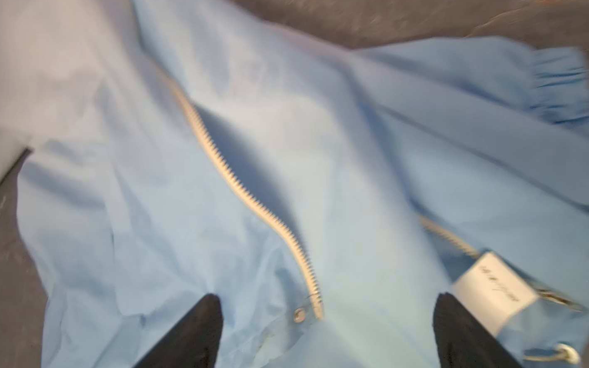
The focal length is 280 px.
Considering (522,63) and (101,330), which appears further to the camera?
(101,330)

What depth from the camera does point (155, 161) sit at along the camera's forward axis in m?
0.245

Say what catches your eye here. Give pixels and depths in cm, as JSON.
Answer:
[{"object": "gathered cuff", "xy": [554, 82], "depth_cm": 18.5}, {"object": "white label", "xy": [494, 294], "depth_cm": 18.7}, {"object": "cream zipper", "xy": [242, 190], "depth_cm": 21.4}]

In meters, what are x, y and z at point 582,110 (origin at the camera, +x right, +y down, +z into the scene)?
(0.213, -0.050, 0.179)

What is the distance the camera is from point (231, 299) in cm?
25.3

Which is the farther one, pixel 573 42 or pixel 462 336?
pixel 573 42

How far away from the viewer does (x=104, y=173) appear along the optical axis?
0.956 feet

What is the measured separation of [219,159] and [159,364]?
148 mm

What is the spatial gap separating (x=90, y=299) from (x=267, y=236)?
22.1 cm

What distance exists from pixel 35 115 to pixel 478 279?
425 mm

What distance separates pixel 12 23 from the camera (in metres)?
0.288

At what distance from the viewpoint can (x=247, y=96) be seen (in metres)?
0.211

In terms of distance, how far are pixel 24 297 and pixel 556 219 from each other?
0.575 metres

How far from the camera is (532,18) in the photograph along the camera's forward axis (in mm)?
197

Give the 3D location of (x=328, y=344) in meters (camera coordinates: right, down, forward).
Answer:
(0.029, 0.117, 0.235)

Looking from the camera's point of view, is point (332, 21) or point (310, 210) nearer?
point (310, 210)

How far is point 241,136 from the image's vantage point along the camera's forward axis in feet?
0.722

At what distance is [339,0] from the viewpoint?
26.2 centimetres
